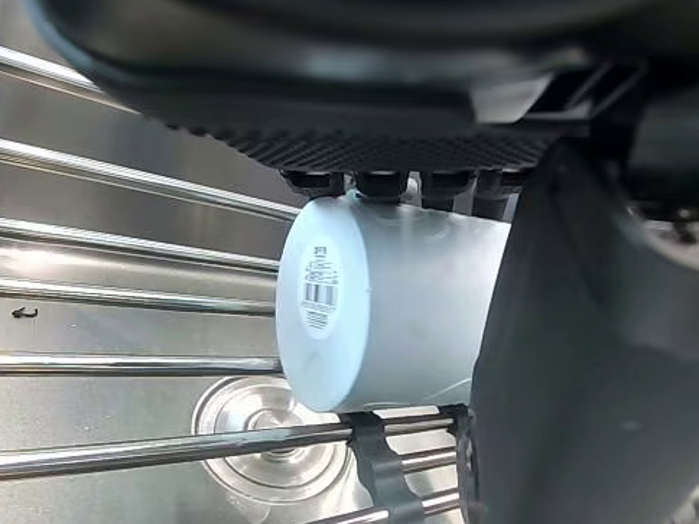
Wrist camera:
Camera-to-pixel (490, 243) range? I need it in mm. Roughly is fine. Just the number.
114
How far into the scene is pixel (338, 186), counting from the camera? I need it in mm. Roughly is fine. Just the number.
121
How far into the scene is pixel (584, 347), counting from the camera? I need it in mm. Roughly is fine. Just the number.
50
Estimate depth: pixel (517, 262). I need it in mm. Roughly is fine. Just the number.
59
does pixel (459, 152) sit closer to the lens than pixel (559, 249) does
No
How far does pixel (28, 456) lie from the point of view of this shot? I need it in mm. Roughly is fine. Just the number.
114
